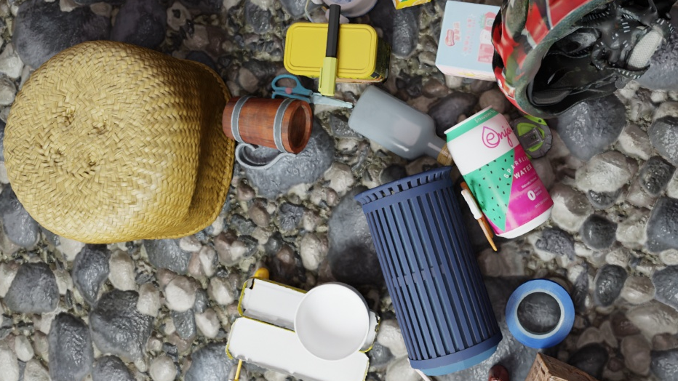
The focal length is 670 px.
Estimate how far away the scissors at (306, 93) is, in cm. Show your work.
Edge pixels: (272, 90), (352, 103)
Physical span across the view ≈ 12.4 cm
Span in pixels = √((352 − 272)² + (103 − 90)²) = 81 px
Distance = focal length × physical span ÷ span in pixels = 670 × 12.4 ÷ 81 = 102.6 cm
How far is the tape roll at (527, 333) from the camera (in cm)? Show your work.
Edge pixels: (539, 278), (539, 349)
Physical span across the view ≈ 9.7 cm
Span in pixels = 349 − 278 = 71 px
Distance = focal length × physical span ÷ span in pixels = 670 × 9.7 ÷ 71 = 91.5 cm
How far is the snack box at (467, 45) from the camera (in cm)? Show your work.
Edge pixels: (472, 2), (463, 77)
Physical span across the view ≈ 10.5 cm
Span in pixels = √((472 − 463)² + (77 − 2)²) = 76 px
Distance = focal length × physical span ÷ span in pixels = 670 × 10.5 ÷ 76 = 92.6 cm
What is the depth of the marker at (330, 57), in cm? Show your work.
Edge pixels: (335, 4), (326, 96)
Physical span across the view ≈ 12.6 cm
Span in pixels = √((335 − 326)² + (96 − 4)²) = 92 px
Distance = focal length × physical span ÷ span in pixels = 670 × 12.6 ÷ 92 = 91.8 cm
